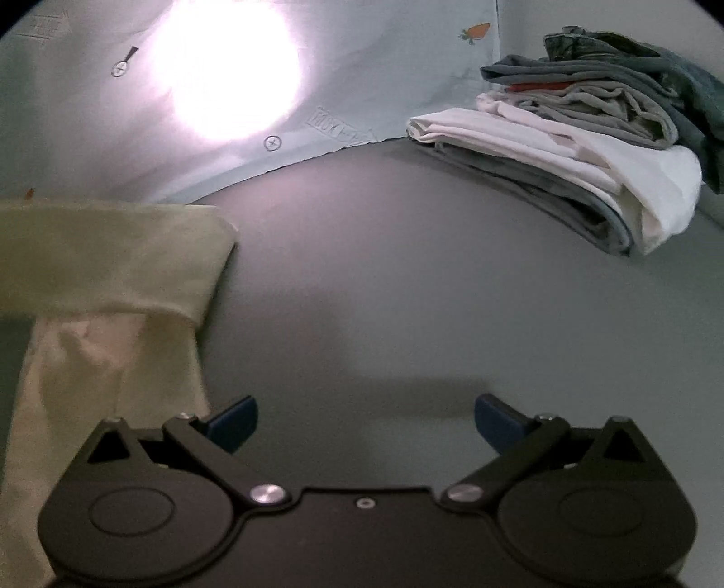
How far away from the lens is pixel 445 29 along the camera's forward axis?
17.72 inches

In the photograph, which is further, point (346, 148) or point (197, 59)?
point (346, 148)

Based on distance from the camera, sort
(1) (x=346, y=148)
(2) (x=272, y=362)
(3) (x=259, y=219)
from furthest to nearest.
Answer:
(1) (x=346, y=148) > (3) (x=259, y=219) > (2) (x=272, y=362)

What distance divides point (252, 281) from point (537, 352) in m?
0.231

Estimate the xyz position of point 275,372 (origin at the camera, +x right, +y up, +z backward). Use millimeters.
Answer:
(-60, -40, -200)

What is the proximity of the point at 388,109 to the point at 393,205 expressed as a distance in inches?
11.55

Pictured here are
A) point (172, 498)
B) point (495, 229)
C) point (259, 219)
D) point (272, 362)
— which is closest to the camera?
point (172, 498)

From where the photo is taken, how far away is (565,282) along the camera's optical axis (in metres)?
0.229

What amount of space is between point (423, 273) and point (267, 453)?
0.171m

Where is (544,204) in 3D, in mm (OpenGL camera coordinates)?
(182, 110, -309)

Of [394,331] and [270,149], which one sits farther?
[270,149]

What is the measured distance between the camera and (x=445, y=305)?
227 millimetres

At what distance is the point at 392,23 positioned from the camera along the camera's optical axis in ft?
1.373

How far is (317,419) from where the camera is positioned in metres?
0.172

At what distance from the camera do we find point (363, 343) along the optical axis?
0.211 meters

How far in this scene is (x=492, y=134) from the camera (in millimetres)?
308

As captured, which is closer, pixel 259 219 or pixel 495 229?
pixel 495 229

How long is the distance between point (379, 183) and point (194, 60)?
34.9cm

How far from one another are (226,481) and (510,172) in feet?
1.232

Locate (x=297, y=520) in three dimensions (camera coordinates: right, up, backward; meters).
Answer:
(-0.012, -0.036, -0.047)

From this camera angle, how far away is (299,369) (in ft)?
0.658

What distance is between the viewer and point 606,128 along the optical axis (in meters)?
0.244

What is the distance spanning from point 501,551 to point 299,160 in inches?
22.89
